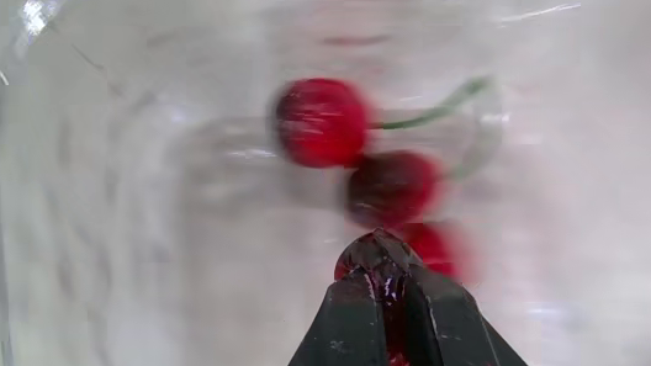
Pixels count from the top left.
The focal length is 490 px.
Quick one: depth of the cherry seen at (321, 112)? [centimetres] ~13.9 centimetres.
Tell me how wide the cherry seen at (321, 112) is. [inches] ~1.1 inches.
